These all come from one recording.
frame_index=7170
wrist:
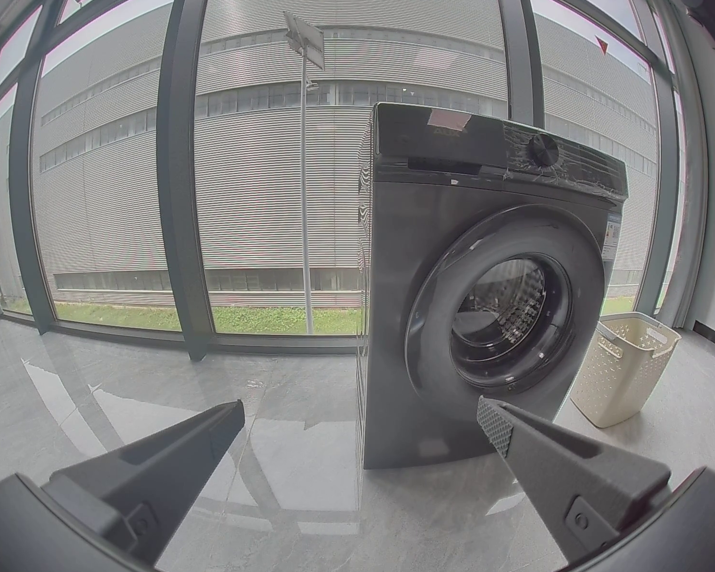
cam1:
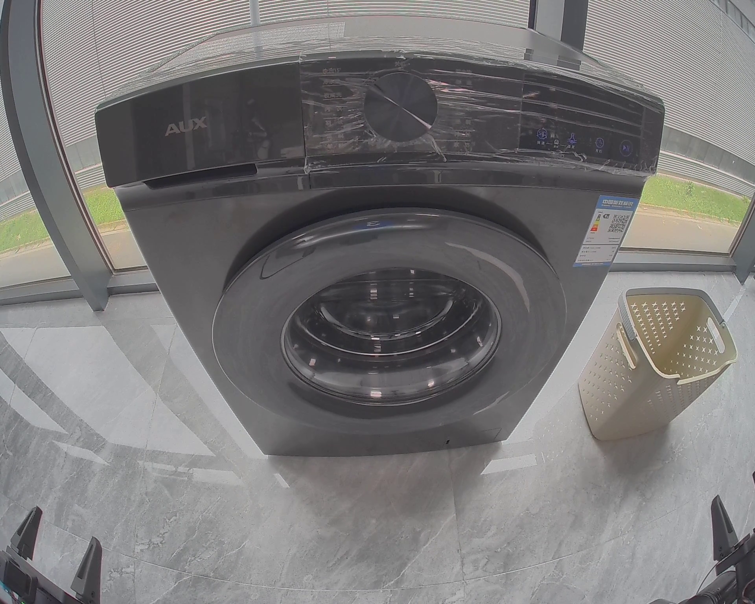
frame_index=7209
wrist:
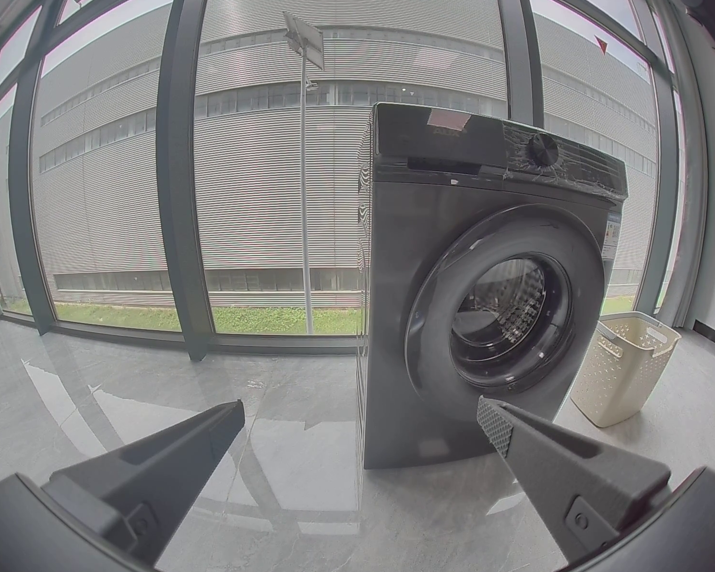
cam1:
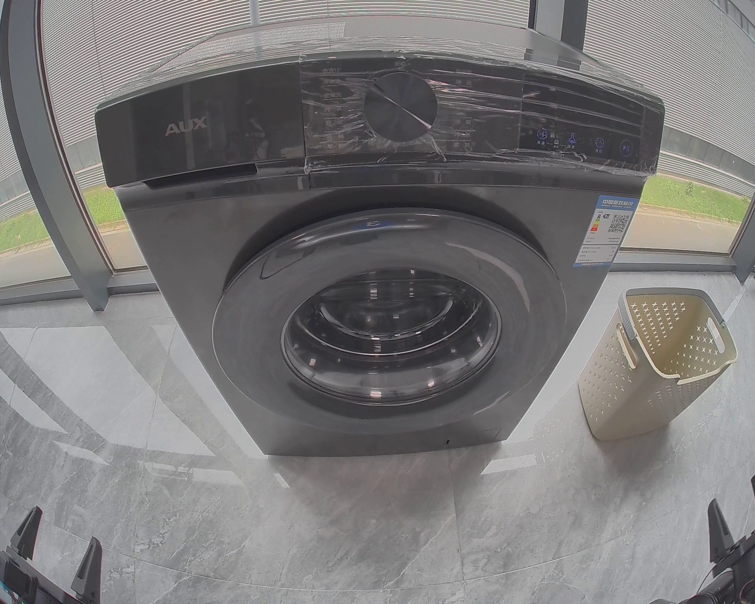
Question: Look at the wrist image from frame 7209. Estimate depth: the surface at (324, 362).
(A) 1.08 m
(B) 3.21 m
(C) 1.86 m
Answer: (A) 1.08 m

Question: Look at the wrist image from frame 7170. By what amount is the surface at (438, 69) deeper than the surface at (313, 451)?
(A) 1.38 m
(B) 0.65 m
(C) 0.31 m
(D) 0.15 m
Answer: (D) 0.15 m

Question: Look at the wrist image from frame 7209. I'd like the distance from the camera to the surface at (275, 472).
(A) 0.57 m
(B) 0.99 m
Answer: (A) 0.57 m

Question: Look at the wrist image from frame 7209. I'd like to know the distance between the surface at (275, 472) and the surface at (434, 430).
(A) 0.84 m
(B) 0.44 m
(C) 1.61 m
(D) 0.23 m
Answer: (B) 0.44 m

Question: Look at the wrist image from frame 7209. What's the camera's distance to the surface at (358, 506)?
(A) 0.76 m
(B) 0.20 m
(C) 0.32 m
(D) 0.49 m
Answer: (D) 0.49 m

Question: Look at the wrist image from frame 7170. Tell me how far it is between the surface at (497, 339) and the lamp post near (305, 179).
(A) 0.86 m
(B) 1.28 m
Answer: (A) 0.86 m

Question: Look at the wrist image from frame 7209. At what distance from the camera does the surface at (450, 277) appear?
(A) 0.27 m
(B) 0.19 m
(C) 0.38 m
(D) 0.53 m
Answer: (C) 0.38 m

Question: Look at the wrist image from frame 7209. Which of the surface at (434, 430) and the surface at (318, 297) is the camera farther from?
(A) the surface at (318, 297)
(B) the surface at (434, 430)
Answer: (A) the surface at (318, 297)

